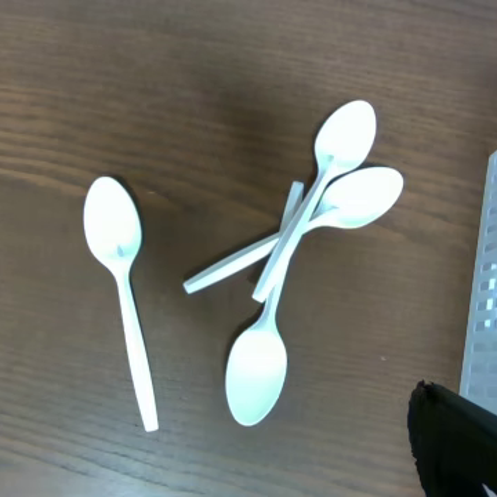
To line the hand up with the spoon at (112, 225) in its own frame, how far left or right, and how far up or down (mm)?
Go 54mm left and 47mm down.
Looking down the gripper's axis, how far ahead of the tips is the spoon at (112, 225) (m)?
0.208m forward.
